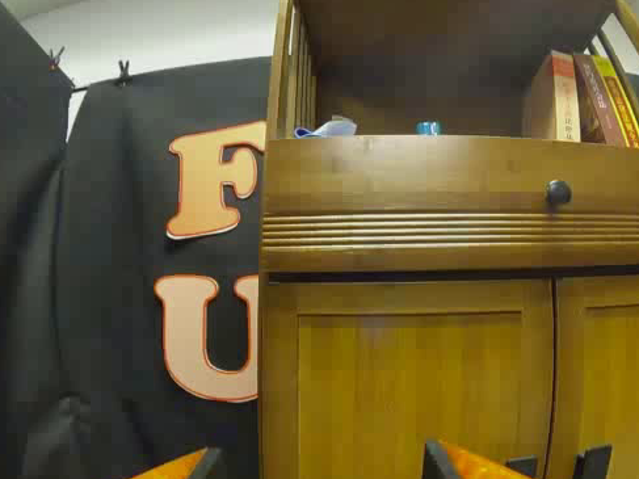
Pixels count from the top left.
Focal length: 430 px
If I'm looking through this camera, how far away is the round knob located at <558, 193>?
A: 177 millimetres B: 356 millimetres
=> B: 356 millimetres
Find the distance between the shoe cabinet located at <492, 307> and the camera.
A: 171 millimetres B: 366 millimetres C: 784 millimetres
=> B: 366 millimetres
Report the depth value at the spot at <551, 465>.
A: 313 millimetres B: 679 millimetres C: 3200 millimetres D: 1474 millimetres
=> A: 313 millimetres
Checking: how far is the spot at <108, 417> from my camera right now?
A: 1626 millimetres B: 838 millimetres
=> B: 838 millimetres
closer to camera: the spot at <331, 420> or the spot at <127, 424>?
A: the spot at <127, 424> B: the spot at <331, 420>
=> B: the spot at <331, 420>
From the camera's viewpoint, is the spot at <176, 306> closer in than the spot at <553, 475>?
A: No B: Yes
=> A: No
How far away does the spot at <549, 251> sit from the point where this was shot?
A: 252 millimetres B: 360 millimetres
=> B: 360 millimetres
How far is the shoe cabinet located at <492, 307> to the round knob located at <558, 193>?
A: 65 millimetres B: 666 millimetres C: 141 millimetres D: 307 millimetres
=> C: 141 millimetres
